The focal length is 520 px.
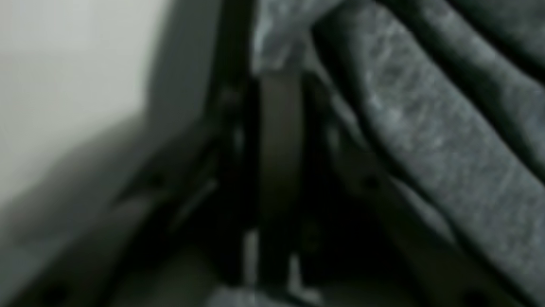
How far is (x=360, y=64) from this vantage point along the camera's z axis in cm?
12.6

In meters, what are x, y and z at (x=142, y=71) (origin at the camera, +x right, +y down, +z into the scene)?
(-0.031, -0.020, 0.122)

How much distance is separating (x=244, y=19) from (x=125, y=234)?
7.0cm

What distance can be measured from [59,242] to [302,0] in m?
0.081

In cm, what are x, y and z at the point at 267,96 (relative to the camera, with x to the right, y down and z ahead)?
(-0.1, -1.1, 10.0)

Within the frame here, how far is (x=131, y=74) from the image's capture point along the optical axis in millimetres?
121

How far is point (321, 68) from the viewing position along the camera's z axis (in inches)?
4.96

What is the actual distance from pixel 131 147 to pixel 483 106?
9.8 centimetres

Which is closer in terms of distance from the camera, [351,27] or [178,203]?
[178,203]

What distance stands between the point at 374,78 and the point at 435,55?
0.073ft

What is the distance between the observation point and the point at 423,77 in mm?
136

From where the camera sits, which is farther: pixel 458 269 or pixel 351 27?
pixel 351 27

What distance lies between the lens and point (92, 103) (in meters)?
0.118

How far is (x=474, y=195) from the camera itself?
0.149 metres

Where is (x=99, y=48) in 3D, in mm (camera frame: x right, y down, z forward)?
(-40, -24, 116)

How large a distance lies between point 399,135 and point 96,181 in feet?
0.250

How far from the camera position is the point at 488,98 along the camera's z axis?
14.7 centimetres

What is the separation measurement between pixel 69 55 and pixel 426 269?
0.290 ft

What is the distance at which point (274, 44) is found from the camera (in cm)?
11.9

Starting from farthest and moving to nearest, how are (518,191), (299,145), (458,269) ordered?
(518,191) > (299,145) > (458,269)

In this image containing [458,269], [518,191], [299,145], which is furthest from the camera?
[518,191]

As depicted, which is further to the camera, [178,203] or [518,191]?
[518,191]

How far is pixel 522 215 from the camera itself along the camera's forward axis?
16.1cm
